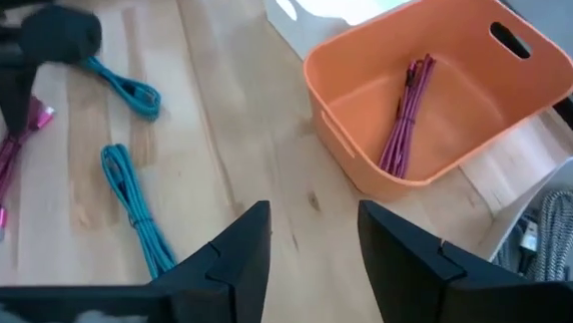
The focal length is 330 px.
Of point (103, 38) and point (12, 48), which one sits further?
point (103, 38)

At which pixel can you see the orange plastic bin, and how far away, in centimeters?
(443, 79), 35.1 centimeters

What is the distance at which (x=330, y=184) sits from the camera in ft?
0.994

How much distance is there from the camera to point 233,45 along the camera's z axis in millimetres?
385

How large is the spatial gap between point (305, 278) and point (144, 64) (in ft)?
0.962

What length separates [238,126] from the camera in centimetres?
33.4

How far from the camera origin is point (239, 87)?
35.6 centimetres

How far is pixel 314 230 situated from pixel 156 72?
249 mm

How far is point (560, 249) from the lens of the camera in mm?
228

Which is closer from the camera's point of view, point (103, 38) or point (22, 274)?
point (22, 274)

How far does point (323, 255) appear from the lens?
27.4 centimetres

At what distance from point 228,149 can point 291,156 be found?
2.43 inches

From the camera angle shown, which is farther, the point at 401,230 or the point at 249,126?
the point at 249,126

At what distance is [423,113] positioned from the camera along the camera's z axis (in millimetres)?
333

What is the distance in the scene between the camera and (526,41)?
287mm

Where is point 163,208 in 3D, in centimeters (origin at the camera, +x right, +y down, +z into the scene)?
(-11.1, 4.2, 29.6)

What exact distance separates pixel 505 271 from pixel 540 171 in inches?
12.35

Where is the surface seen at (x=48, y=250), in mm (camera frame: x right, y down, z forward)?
(-205, 76, 280)
